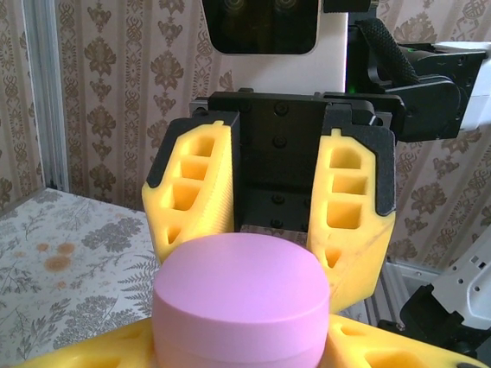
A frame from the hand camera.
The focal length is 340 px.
[INFO] left-right and up-down from the gripper's centerline to the pink case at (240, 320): left by 1 millimetre, up by 27 millimetres
[INFO] camera-to-pink case distance: 61 millimetres
